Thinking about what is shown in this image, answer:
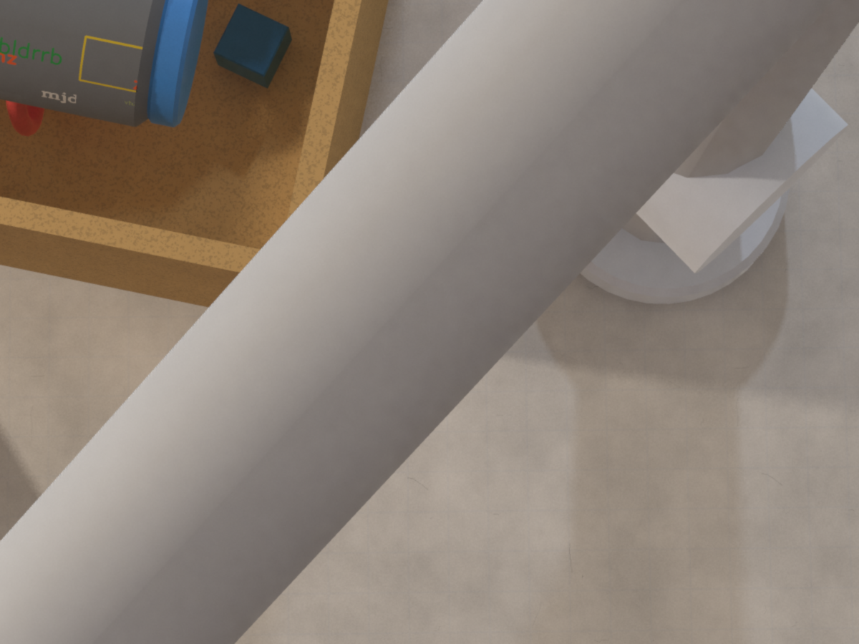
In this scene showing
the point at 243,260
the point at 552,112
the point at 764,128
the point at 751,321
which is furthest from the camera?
the point at 751,321

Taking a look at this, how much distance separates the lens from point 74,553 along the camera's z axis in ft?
2.540

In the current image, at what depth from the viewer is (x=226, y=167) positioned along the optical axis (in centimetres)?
136.8

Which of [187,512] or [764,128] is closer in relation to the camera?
[187,512]

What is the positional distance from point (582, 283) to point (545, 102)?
63.7 centimetres

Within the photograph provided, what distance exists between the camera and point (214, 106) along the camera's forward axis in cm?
137.2

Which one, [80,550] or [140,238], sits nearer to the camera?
[80,550]

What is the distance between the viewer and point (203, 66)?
137.5 cm

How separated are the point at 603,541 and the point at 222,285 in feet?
0.833

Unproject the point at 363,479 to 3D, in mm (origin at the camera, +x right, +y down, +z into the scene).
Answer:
(-20, 48, 772)

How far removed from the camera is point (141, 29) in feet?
3.861

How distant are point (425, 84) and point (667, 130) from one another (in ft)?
0.241

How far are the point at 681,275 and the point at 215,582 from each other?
1.965ft

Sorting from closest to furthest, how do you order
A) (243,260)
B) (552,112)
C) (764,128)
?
(552,112) < (764,128) < (243,260)

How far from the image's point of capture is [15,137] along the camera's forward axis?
1371mm

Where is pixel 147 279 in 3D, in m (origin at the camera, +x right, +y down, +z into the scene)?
(-0.144, -0.022, 1.293)

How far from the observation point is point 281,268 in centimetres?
75.9

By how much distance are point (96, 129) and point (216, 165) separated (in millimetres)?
68

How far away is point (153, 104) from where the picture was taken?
47.18 inches

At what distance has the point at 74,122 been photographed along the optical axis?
1.371 metres

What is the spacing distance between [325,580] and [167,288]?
176 millimetres

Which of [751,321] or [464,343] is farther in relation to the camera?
[751,321]

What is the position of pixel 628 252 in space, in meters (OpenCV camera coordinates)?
(0.104, -0.037, 1.328)
